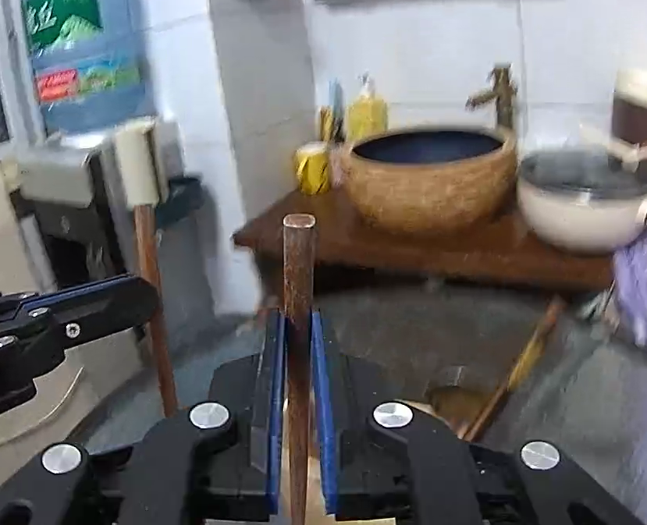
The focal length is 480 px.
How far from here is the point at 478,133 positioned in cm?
105.4

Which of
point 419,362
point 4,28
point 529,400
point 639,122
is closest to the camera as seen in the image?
point 529,400

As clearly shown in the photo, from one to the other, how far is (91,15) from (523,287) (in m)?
1.01

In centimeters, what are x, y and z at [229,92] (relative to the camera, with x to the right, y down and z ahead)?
(-20.8, -37.7, 100.9)

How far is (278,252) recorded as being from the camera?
1029 mm

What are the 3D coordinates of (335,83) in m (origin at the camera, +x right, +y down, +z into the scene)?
(0.039, -0.497, 1.278)

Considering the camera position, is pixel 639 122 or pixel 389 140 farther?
pixel 389 140

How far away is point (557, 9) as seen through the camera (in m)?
0.93

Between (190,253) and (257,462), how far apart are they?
1169 millimetres

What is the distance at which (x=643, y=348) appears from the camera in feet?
1.76

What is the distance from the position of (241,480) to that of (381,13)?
127.0 centimetres

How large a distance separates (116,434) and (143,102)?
2.619 ft

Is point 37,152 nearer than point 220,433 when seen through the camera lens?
No

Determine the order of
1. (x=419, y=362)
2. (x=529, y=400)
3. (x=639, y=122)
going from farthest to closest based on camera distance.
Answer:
(x=639, y=122)
(x=419, y=362)
(x=529, y=400)

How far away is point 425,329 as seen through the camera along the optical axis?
2.213 feet

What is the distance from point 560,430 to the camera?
0.46 metres

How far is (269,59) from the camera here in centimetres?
111.3

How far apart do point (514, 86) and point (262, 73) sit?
61.4 cm

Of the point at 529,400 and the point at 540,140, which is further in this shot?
the point at 540,140

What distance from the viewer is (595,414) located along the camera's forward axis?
0.47 metres

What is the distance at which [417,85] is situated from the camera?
3.893 ft

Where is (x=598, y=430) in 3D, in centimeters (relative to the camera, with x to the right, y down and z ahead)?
(30.2, 19.5, 44.6)

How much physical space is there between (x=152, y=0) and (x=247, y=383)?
3.679ft
